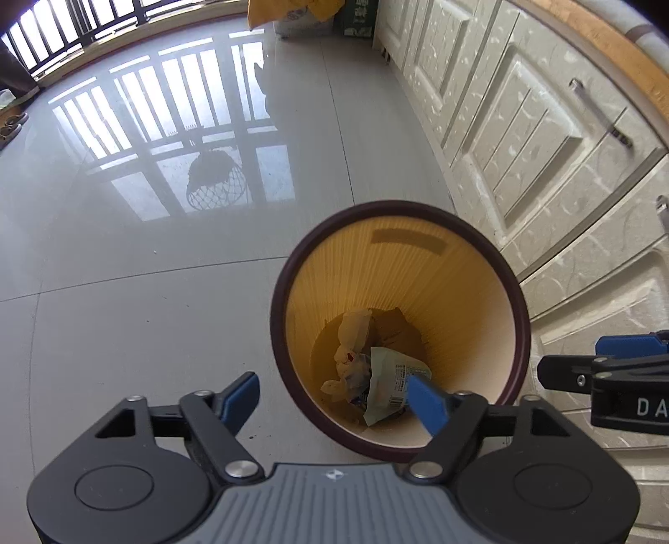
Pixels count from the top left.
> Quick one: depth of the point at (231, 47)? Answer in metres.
0.889m.
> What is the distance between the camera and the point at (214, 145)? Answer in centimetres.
68.0cm.
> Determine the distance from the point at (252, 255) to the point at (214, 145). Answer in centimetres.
36.1cm.
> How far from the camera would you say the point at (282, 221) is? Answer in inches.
23.8in.
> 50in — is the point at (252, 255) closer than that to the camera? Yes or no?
Yes.
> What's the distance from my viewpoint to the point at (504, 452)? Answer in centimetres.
6.1cm.
